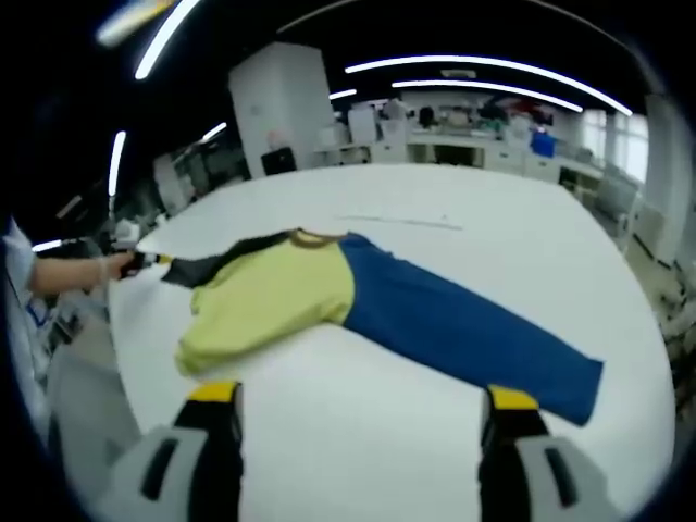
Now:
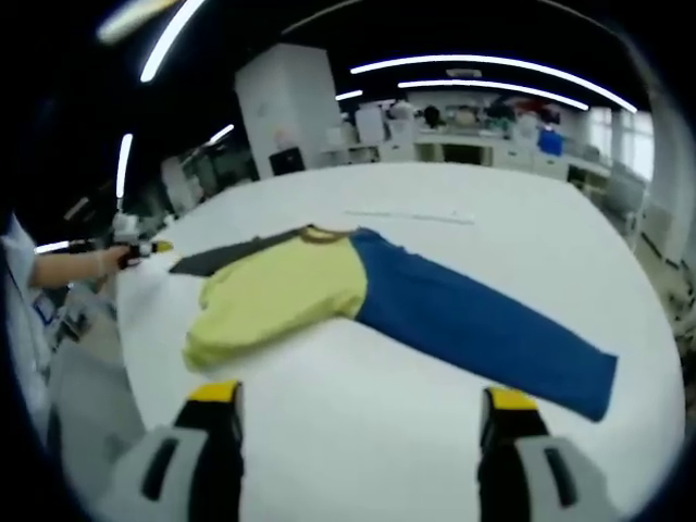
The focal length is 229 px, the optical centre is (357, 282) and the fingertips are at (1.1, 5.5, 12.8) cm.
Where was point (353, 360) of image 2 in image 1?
[342, 366]
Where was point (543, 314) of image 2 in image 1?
[529, 320]
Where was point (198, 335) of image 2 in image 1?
[190, 341]
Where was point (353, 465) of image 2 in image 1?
[346, 467]
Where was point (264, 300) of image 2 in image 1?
[255, 306]
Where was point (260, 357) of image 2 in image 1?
[251, 363]
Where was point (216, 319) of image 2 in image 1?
[208, 325]
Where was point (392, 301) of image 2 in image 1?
[379, 308]
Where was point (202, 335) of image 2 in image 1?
[194, 342]
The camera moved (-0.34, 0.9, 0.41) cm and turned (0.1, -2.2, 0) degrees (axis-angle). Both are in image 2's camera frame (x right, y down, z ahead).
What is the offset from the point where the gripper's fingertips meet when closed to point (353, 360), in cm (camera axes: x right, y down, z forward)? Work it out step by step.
Same point in image 1: (342, 366)
Lens distortion: small
Without the rotation = (342, 366) rotated by (-0.1, 2.2, 0) degrees = (351, 366)
Shift in y = 366 − 360 = 6 px, too small to triangulate
Estimated depth ≈ 21.6 cm
Right of the camera ≈ -0.4 cm
Down from the camera ≈ 7.7 cm
From the fingertips = (right, down, depth) − fingertips = (-0.4, 7.7, 21.6) − (1.1, 5.5, 12.8) = (-1.5, 2.2, 8.8) cm
Between the fingers? no
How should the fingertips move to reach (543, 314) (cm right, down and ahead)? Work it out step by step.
Same point in image 1: (529, 320)
Lens distortion: too large to triangulate
Estimated depth ≈ 20.0 cm
Right of the camera ≈ 21.6 cm
Down from the camera ≈ 3.8 cm
From the fingertips = (right, down, depth) − fingertips = (21.6, 3.8, 20.0) − (1.1, 5.5, 12.8) = (20.5, -1.7, 7.2) cm
Between the fingers? no
